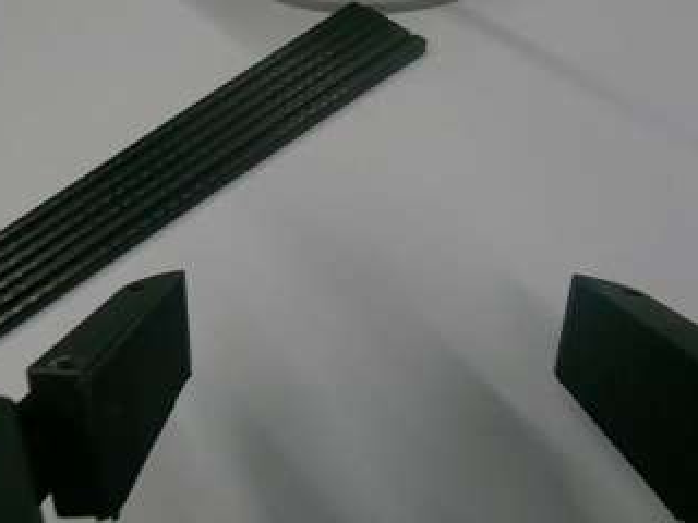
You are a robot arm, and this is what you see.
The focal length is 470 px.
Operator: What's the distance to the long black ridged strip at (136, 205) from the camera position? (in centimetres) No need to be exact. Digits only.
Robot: 14
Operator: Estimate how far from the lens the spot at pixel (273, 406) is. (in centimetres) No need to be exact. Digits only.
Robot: 12
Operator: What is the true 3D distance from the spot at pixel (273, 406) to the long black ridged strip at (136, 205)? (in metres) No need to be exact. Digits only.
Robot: 0.08
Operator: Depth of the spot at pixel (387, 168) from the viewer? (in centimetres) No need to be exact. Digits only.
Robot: 16
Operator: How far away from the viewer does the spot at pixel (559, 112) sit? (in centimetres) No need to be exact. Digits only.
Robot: 17
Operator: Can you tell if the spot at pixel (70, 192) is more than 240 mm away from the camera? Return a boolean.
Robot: false
